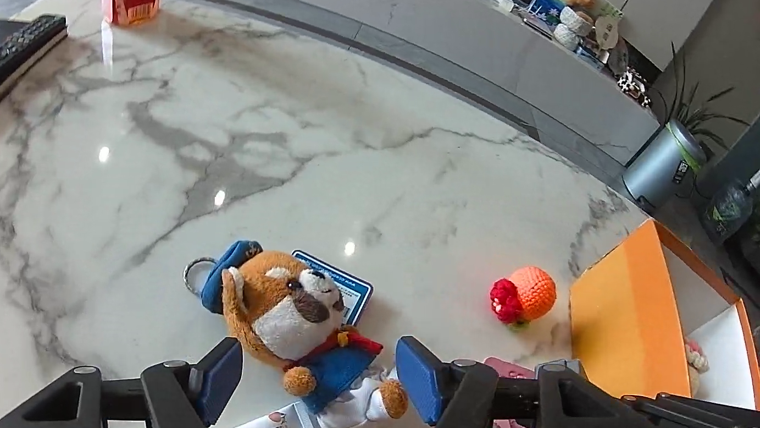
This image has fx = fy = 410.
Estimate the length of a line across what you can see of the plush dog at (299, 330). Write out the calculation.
True span ≈ 12.1 cm
Edges: (230, 247), (376, 423)
Span in pixels = √((376 - 230)² + (423 - 247)²) = 229 px
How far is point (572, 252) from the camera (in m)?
0.368
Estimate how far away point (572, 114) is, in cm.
142.3
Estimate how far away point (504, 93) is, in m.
1.472
